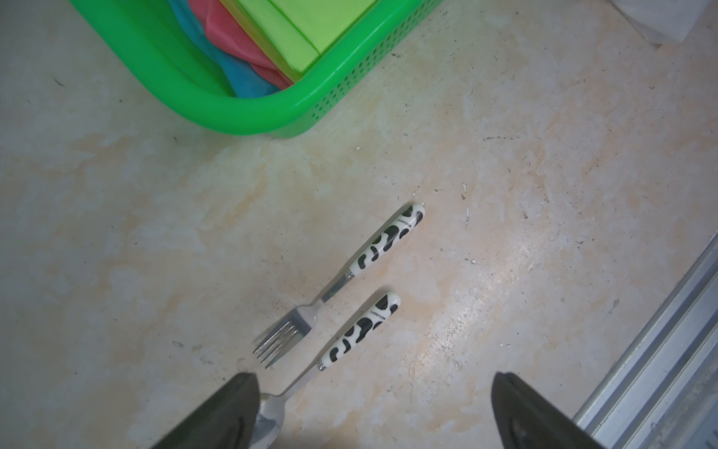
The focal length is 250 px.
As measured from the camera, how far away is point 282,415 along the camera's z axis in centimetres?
20.2

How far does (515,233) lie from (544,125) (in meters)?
0.101

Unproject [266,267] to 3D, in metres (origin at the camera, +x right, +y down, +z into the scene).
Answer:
(-0.084, 0.026, 0.212)

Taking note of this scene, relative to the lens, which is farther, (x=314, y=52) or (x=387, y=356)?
(x=387, y=356)

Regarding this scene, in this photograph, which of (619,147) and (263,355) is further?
(619,147)

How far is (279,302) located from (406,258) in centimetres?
11.4

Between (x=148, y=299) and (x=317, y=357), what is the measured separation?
0.145 metres

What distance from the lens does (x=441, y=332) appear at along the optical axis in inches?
8.60

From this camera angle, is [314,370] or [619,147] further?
[619,147]

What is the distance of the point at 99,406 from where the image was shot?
198mm

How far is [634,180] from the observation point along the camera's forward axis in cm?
23.9

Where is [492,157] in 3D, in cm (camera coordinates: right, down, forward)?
(11.6, -6.6, 23.0)

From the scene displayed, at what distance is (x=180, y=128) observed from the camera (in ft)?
0.703

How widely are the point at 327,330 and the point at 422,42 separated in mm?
257

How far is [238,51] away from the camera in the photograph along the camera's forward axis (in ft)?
0.570

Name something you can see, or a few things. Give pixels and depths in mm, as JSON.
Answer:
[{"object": "spoon", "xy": [358, 332], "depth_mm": 203}, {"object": "fork", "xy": [365, 257], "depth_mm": 209}]

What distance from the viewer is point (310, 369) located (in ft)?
0.681

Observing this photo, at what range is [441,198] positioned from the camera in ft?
0.738
